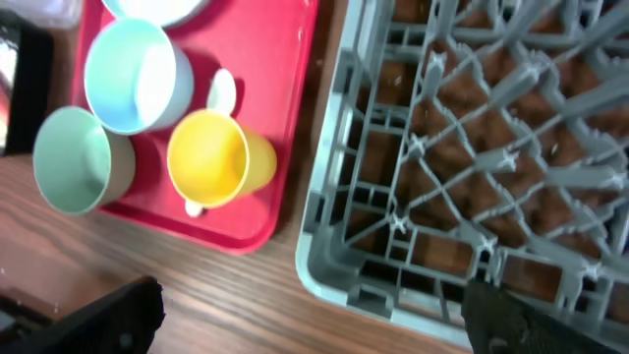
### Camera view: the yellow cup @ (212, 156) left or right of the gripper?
With respect to the fingers, the yellow cup @ (212, 156) is located on the left.

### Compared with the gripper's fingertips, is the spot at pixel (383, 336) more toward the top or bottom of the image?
The spot at pixel (383, 336) is closer to the bottom edge than the gripper's fingertips.

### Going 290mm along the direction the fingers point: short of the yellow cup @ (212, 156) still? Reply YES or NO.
NO.

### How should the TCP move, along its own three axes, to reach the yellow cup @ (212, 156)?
Measured from the fingertips in gripper coordinates, the yellow cup @ (212, 156) lies 95mm to the left, 38mm down and 210mm forward.

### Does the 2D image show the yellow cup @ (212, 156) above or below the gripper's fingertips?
In the 2D image, the yellow cup @ (212, 156) is above the gripper's fingertips.

